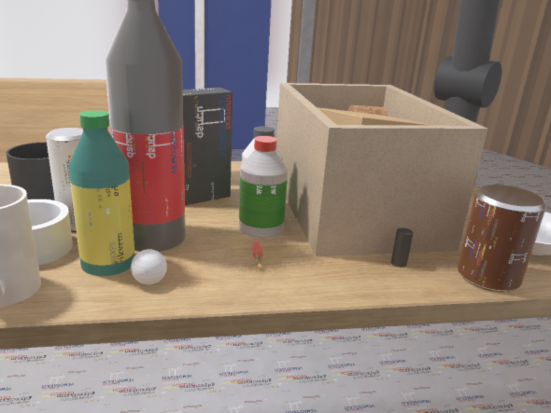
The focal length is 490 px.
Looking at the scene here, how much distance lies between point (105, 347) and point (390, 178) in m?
1.315

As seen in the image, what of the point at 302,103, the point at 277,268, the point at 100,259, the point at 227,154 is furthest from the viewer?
the point at 227,154

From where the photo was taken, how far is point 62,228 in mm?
585

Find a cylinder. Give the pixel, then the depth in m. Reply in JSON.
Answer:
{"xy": [402, 247], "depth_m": 0.611}

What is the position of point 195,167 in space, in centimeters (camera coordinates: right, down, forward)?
(-12.3, -6.0, 74.4)

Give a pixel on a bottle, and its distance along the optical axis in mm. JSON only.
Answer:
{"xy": [148, 120], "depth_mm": 551}

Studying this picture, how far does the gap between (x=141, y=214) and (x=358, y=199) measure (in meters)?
0.270

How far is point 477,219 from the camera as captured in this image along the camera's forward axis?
57.1 cm

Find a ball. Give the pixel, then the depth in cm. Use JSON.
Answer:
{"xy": [148, 267], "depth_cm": 52.8}

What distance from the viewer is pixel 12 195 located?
515 millimetres

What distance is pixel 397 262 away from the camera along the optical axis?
24.43 inches

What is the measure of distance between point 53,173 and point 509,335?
5.644 feet

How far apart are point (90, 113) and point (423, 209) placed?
420 mm

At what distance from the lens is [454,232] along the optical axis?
2.165 feet

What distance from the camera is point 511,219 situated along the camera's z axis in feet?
1.781

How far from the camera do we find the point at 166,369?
4.987 ft

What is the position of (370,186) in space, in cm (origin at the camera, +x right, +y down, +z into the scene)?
(11.7, -2.4, 60.9)

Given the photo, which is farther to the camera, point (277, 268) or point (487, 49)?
point (487, 49)

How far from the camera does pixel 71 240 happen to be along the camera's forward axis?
24.20 inches

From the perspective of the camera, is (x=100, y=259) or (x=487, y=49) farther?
(x=487, y=49)
